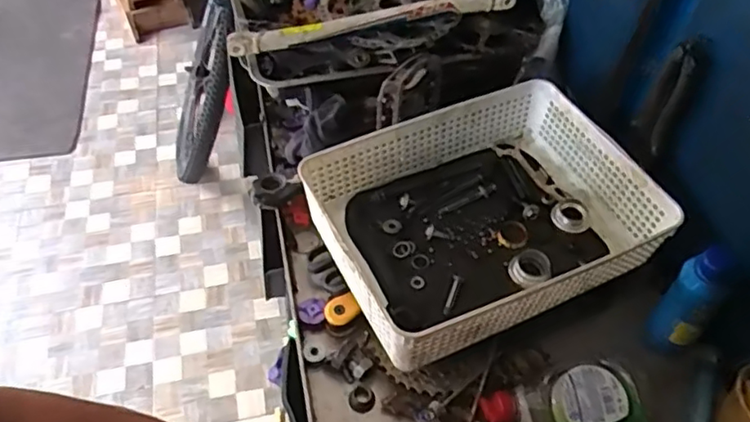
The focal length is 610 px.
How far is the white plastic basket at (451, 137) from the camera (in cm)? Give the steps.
Endpoints: (342, 275), (622, 148)
Physical span ≈ 33.6 cm
Apparent span = √((622 - 342)² + (275 - 148)²) = 307 px
Depth = focal length × physical span / apparent span = 610 × 33.6 / 307 = 66.8 cm
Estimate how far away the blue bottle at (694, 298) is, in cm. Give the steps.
Endpoints: (724, 249), (658, 350)
Physical span ≈ 11.7 cm
Apparent span = √((724 - 658)² + (350 - 249)²) = 121 px
Depth = focal length × physical span / apparent span = 610 × 11.7 / 121 = 59.0 cm
